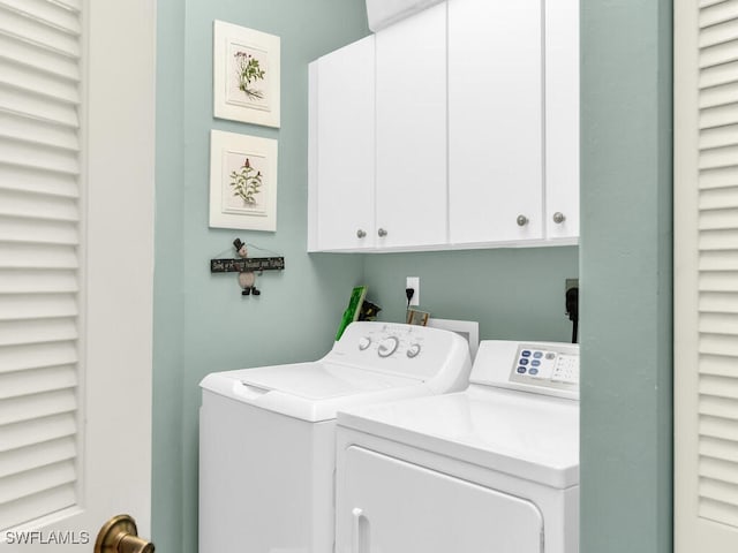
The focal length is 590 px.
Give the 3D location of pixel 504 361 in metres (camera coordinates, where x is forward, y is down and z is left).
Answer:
(1.86, 0.27, -0.43)

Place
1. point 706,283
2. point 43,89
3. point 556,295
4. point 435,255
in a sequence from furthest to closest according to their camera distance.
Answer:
point 435,255 → point 556,295 → point 706,283 → point 43,89

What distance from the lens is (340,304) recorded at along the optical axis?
105 inches

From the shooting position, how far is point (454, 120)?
6.26 ft

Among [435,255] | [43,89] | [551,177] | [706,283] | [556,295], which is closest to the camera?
[43,89]

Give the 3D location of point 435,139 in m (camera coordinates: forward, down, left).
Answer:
(1.98, -0.46, -0.22)

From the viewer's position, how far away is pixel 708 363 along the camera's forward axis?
28.4 inches

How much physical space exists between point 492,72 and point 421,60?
0.33 m

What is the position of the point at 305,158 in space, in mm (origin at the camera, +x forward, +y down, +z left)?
(2551, -512, 277)

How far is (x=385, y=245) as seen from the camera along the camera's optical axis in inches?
84.8

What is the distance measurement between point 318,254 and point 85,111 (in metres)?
1.97

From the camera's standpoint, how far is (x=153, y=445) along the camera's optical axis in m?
2.16

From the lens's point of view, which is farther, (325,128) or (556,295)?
(325,128)

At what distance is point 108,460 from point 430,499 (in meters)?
0.82

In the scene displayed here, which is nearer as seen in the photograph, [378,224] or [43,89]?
[43,89]

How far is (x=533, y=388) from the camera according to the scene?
1731 millimetres

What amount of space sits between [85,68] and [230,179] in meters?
1.73

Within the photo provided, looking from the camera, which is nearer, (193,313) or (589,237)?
(589,237)

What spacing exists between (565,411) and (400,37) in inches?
54.8

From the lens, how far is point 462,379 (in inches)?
79.0

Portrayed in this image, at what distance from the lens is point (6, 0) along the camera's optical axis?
21.7 inches

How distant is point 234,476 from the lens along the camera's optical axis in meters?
1.94

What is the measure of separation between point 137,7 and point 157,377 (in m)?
1.71
